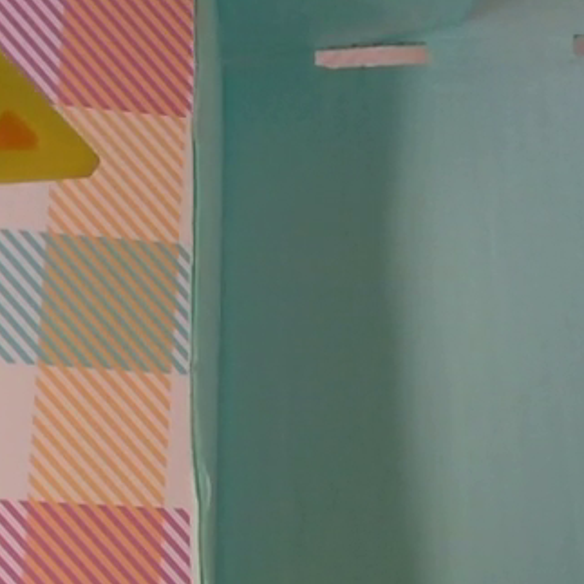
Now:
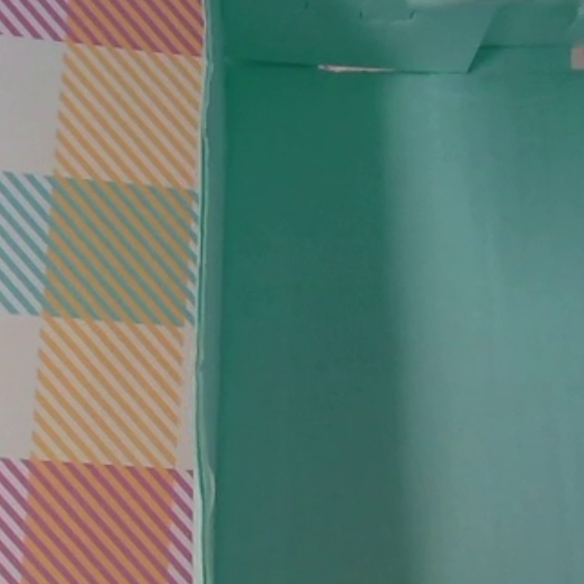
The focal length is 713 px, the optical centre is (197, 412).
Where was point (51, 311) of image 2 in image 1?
[46, 360]
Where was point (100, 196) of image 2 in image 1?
[91, 250]
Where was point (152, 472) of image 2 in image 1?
[143, 511]
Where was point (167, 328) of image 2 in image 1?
[155, 375]
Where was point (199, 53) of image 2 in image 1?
[184, 113]
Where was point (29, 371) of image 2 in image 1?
[26, 417]
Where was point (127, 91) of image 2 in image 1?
[116, 150]
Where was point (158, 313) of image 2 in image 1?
[147, 362]
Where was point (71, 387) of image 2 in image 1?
[65, 432]
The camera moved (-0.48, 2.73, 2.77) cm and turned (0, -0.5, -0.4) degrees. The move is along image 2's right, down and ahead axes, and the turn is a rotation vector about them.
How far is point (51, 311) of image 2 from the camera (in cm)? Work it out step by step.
Match in image 1: (46, 360)
Lens distortion: small
Corrected for the turn = (46, 360) rotated by (0, 0.5, 0.4) degrees = (53, 359)
Shift in y = 359 - 311 = 48 px
Pixels from centre = 359 - 412 = -53 px
Depth = (focal length · move down - pixels from centre · move ahead) / shift = (713 · 2.73 - (-53) · 2.77) / 48 = (1946.49 - (-146.81)) / 48 = 2093.3 / 48 = 43.6 cm
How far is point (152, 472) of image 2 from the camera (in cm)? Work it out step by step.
Match in image 1: (143, 511)
Lens distortion: small
Corrected for the turn = (143, 511) rotated by (0, 0.5, 0.4) degrees = (149, 511)
Shift in y = 511 - 472 = 39 px
Pixels from centre = 511 - 412 = 99 px
Depth = (focal length · move down - pixels from centre · move ahead) / shift = (713 · 2.73 - 99 · 2.77) / 39 = (1946.49 - 274.23) / 39 = 1672.26 / 39 = 42.9 cm
